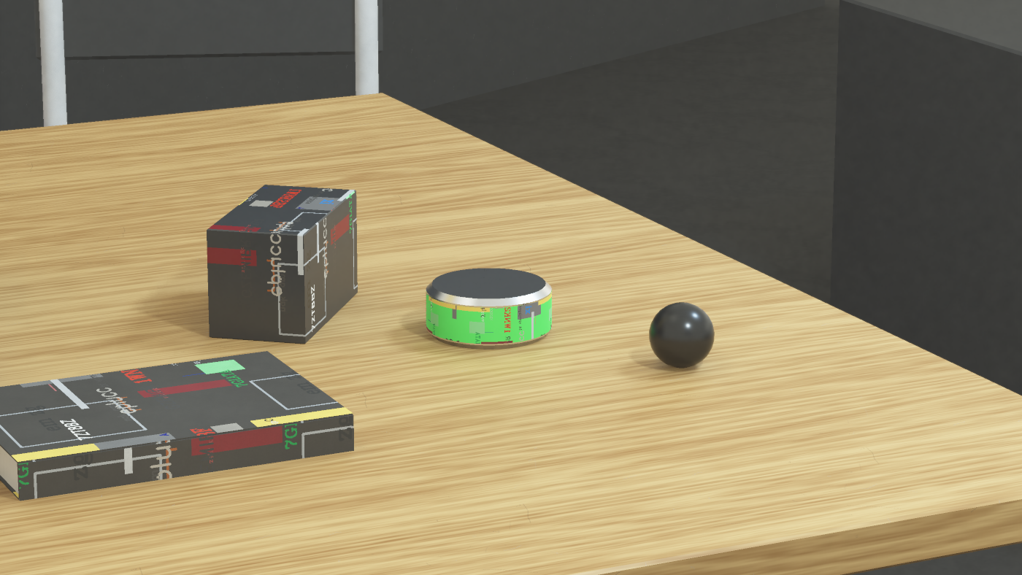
<question>Would you say the book at (163,424) sits under 10 feet away from the camera? Reply YES or NO.</question>
<answer>YES</answer>
<question>Estimate how far from the lens the spot at pixel (199,310) is. (in feet) Reply in plain English.</question>
<answer>Measured from the camera, the spot at pixel (199,310) is 7.0 feet away.</answer>
<question>Estimate the true distance between the box at (282,263) and the can at (488,308). (in feet) Reply in plain English.</question>
<answer>The Euclidean distance from the box at (282,263) to the can at (488,308) measures 0.5 feet.</answer>
